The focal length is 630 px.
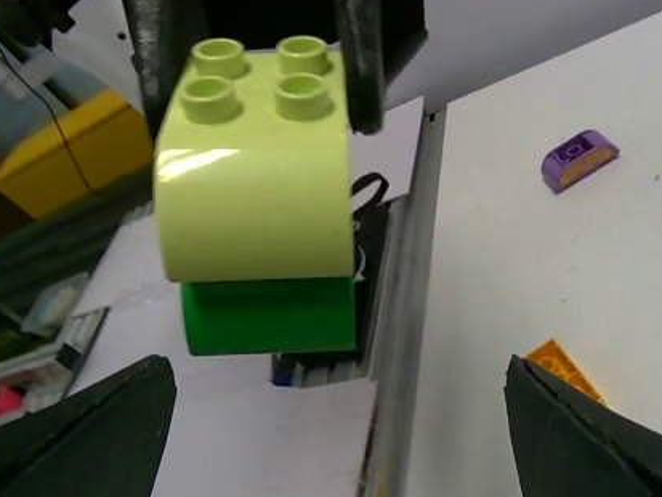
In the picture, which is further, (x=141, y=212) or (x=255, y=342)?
(x=141, y=212)

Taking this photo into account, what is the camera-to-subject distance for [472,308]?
1.732 feet

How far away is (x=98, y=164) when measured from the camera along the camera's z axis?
3.564 m

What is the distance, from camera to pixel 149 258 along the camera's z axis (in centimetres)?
98.1

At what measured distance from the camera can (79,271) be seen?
128.09 inches

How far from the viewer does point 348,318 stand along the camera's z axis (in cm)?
11.5

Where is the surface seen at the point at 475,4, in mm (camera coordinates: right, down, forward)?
(166, -279, 733)

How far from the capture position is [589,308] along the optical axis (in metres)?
0.457

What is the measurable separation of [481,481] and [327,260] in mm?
360

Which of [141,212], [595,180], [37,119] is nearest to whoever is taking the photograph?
[595,180]

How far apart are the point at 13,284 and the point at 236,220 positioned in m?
4.030

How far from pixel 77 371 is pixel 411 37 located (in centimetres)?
81.8

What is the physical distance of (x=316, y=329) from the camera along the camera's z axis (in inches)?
4.55

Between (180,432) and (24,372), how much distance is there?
38.5cm

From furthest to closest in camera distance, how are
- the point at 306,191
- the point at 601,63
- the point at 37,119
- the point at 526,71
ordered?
the point at 37,119 > the point at 526,71 > the point at 601,63 > the point at 306,191

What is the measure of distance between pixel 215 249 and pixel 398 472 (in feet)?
1.309

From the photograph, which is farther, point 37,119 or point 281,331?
point 37,119

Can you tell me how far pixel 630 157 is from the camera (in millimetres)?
537

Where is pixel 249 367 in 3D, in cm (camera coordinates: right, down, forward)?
(-8.4, 12.4, 64.7)

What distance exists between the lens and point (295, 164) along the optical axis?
10.3 centimetres

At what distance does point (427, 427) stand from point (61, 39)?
400mm

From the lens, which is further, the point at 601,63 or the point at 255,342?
the point at 601,63

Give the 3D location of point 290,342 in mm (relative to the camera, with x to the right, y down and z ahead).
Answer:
(-7, 17, 116)
